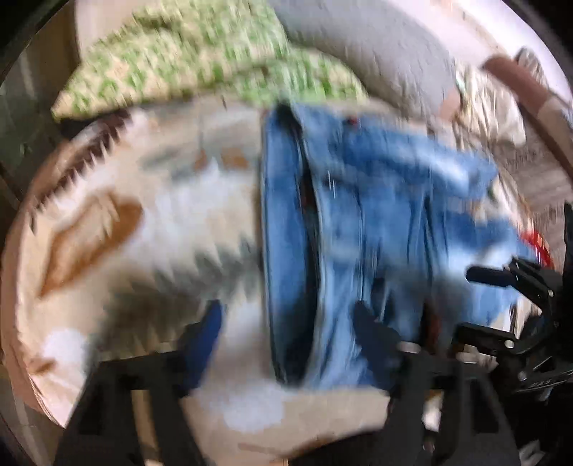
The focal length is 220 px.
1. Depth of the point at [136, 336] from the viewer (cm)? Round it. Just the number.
12
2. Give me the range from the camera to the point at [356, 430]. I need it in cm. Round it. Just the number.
12
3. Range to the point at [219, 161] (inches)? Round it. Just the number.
9
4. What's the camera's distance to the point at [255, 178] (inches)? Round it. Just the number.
9
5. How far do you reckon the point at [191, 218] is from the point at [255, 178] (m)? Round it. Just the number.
0.08
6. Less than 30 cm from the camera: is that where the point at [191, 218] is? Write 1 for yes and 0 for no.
1
